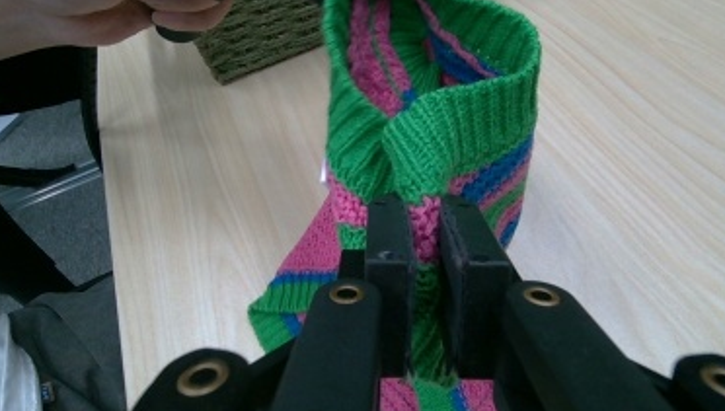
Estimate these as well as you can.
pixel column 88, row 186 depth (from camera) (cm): 126.4
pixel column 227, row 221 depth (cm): 28.5
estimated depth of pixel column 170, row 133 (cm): 34.0
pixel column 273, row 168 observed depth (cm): 30.2
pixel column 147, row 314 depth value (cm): 25.7
